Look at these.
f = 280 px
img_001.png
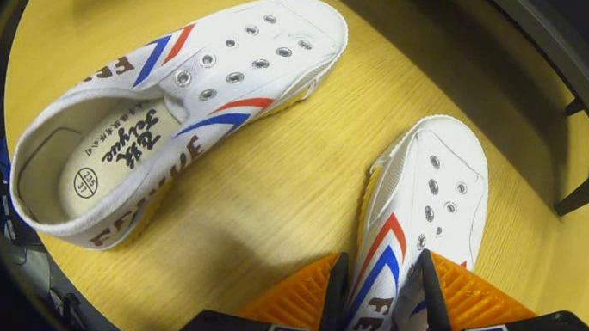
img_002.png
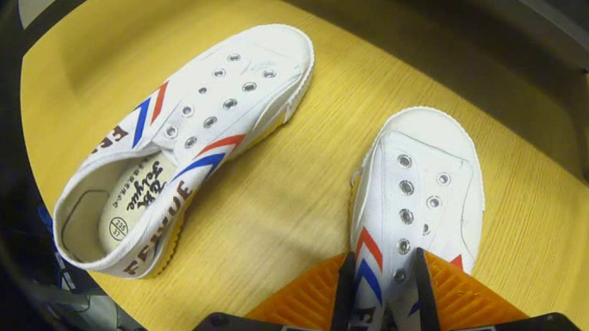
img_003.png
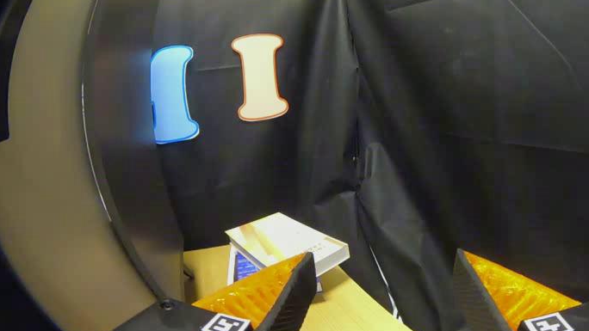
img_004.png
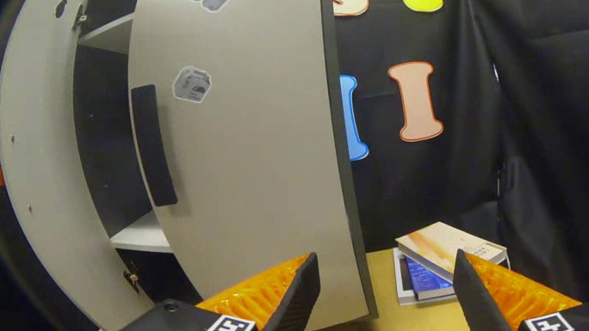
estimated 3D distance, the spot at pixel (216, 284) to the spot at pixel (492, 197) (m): 0.984
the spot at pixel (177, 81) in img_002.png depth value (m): 0.151
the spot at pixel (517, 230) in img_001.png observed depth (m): 0.176
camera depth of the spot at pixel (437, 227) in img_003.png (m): 0.698
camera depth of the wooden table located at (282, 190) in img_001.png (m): 0.140
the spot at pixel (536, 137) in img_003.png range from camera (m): 0.351
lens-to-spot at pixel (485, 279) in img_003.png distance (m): 0.092
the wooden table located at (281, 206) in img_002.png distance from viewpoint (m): 0.157
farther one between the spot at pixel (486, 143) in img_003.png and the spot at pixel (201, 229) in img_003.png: spot at pixel (201, 229) in img_003.png
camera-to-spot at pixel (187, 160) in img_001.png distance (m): 0.091
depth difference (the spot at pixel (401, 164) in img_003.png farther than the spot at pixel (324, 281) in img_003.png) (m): 0.206
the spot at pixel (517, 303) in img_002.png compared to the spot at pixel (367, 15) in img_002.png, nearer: spot at pixel (517, 303) in img_002.png
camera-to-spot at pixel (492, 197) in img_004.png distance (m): 0.829
